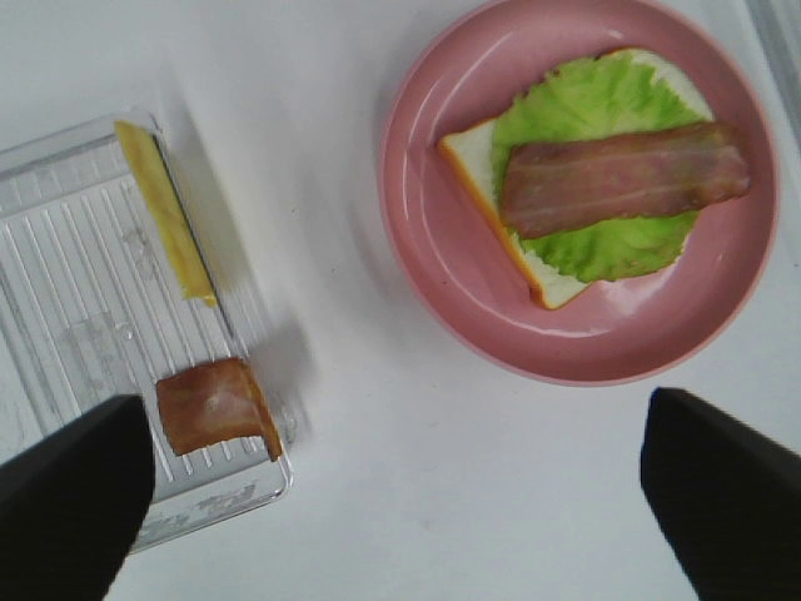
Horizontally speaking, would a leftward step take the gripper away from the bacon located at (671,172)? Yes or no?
yes
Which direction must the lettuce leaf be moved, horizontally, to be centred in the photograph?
left
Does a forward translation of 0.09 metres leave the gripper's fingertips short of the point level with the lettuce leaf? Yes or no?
yes
